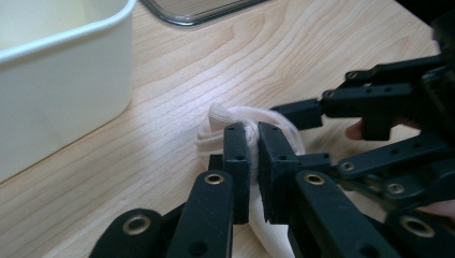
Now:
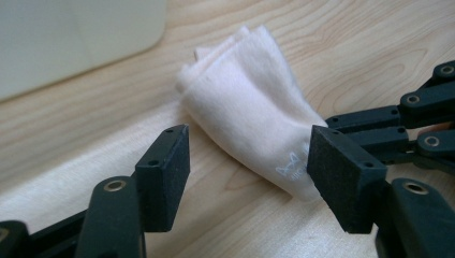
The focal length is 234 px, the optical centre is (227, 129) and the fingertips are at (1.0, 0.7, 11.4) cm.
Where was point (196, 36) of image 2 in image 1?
[164, 92]
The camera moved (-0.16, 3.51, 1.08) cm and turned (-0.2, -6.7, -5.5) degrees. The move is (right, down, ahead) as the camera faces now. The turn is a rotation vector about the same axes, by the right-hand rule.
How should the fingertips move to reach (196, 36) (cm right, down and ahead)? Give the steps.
Match in image 1: (164, 92)
Lens distortion: small
Corrected for the turn = (164, 92) rotated by (0.2, 6.7, 5.5) degrees = (196, 88)
Disparity in y = 88 − 36 = 52 px
Pixels from centre = 88 − 129 = -41 px
Depth = (focal length × move down − pixels from centre × move ahead) ÷ disparity = (234 × 3.51 − (-41) × 1.08) ÷ 52 = (821.34 − (-44.28)) ÷ 52 = 865.62 ÷ 52 = 16.6 cm
Right of the camera = (x − centre x) × depth ÷ focal length = (196 − 227) × 16.6 ÷ 234 = -2.2 cm
Down from the camera = (y − centre y) × depth ÷ focal length = (36 − 129) × 16.6 ÷ 234 = -6.6 cm
From the fingertips = (right, down, depth) − fingertips = (-2.2, -6.6, 16.6) − (1.0, 0.7, 11.4) = (-3.2, -7.3, 5.2) cm
Is that point where the fingertips would close? no
